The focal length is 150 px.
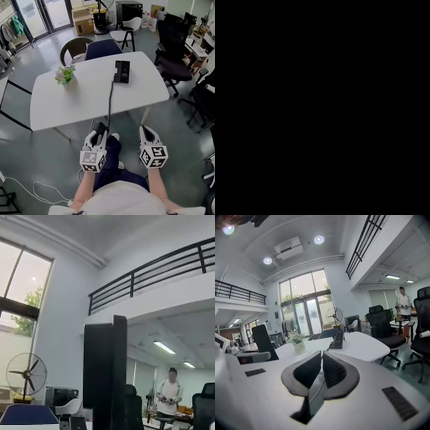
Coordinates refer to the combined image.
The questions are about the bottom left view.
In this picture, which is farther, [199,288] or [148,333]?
[148,333]

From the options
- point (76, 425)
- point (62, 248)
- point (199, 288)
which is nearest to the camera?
point (76, 425)

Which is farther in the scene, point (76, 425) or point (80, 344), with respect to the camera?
point (80, 344)

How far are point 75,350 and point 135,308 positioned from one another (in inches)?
80.19

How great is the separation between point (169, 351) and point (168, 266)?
238.6 cm

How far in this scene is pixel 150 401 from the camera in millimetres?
5219

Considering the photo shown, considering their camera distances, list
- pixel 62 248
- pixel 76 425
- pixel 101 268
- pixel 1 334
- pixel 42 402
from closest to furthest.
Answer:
pixel 76 425 → pixel 42 402 → pixel 1 334 → pixel 62 248 → pixel 101 268

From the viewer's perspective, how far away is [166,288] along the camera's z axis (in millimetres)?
2634

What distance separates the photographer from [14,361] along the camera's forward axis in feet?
7.62

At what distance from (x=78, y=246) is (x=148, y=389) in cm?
576.8

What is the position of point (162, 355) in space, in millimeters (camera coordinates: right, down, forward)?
(2260, 1257, 5863)

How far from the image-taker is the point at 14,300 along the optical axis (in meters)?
3.49

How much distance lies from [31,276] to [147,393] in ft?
19.35

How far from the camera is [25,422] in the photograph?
0.67 m

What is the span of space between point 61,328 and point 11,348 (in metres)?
1.36

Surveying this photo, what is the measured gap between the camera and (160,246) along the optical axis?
3.54 m

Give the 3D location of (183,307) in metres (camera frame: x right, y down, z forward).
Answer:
(1.217, -0.300, 2.371)

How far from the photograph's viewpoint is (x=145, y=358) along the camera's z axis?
19.442 feet

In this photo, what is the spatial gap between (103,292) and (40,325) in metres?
1.99

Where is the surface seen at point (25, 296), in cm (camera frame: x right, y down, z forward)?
(-209.8, -78.3, 376.0)

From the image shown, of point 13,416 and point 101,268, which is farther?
point 101,268

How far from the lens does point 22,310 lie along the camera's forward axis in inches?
140.67

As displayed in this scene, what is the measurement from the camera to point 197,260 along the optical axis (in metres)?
2.56
